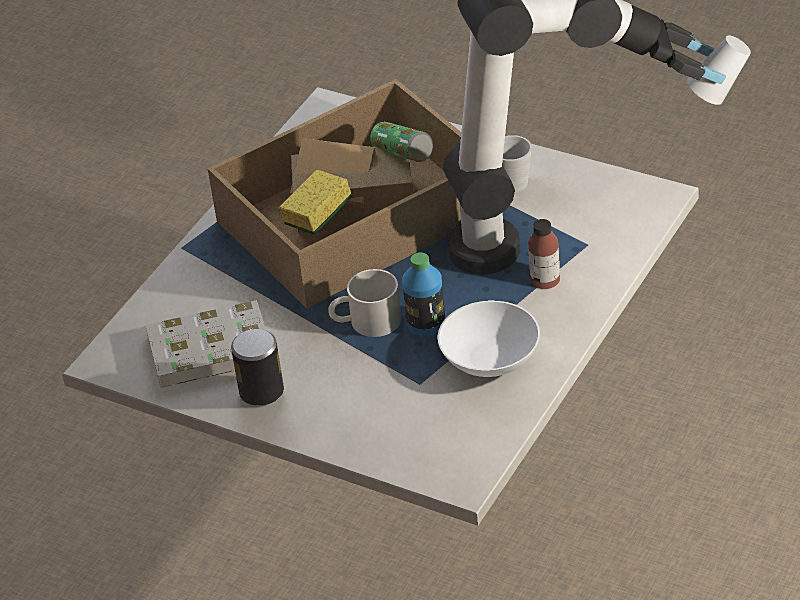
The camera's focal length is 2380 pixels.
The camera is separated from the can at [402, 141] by 4.14 m.
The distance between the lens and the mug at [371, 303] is 3.94 m.
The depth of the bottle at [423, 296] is 3.92 m.
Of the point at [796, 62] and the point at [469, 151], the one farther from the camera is the point at [796, 62].
